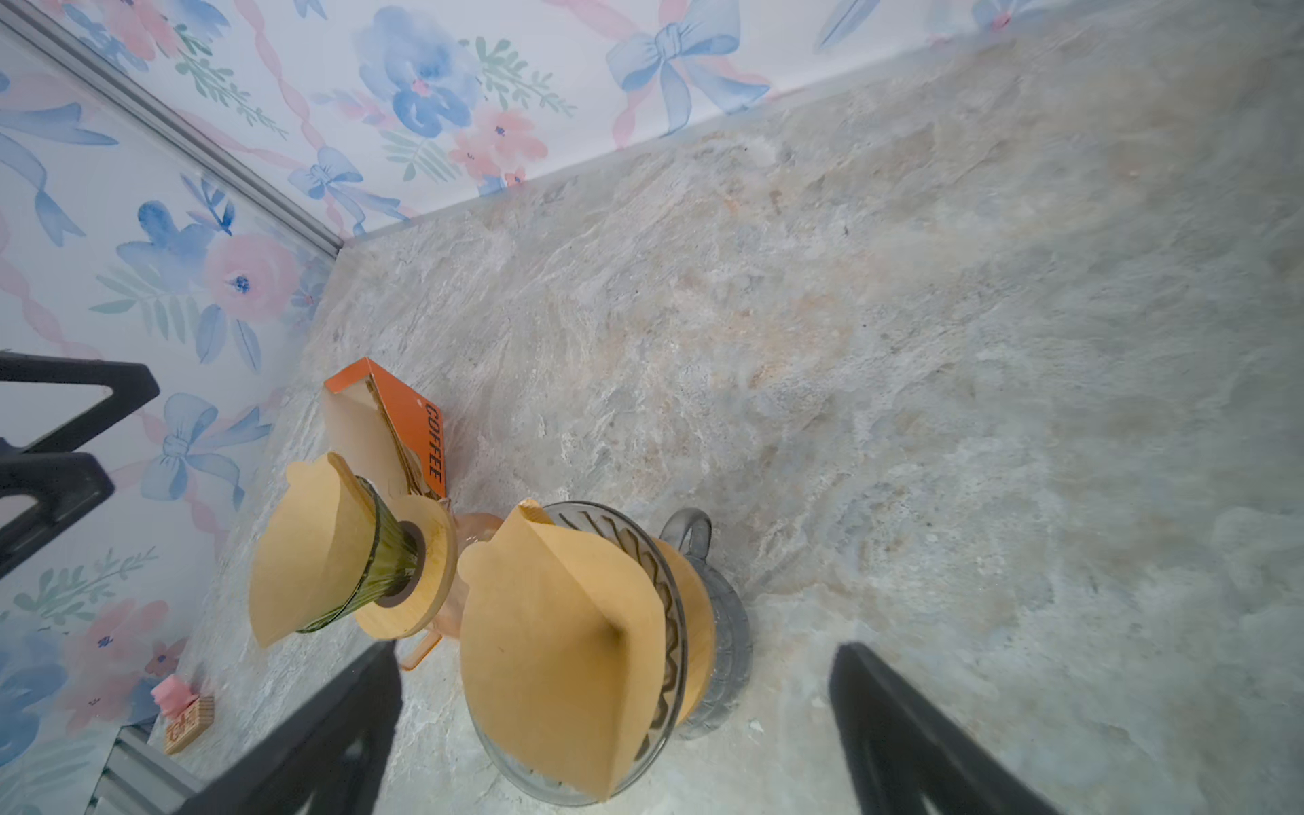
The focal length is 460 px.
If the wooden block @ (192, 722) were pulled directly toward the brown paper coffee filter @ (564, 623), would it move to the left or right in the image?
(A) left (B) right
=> B
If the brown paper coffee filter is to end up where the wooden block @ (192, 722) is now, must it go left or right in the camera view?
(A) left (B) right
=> A
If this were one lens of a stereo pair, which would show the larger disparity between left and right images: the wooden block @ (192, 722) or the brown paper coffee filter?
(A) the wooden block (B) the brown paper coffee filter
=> B
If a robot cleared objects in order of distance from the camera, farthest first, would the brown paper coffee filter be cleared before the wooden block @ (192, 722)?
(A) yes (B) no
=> B
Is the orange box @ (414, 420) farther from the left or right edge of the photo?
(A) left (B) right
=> B
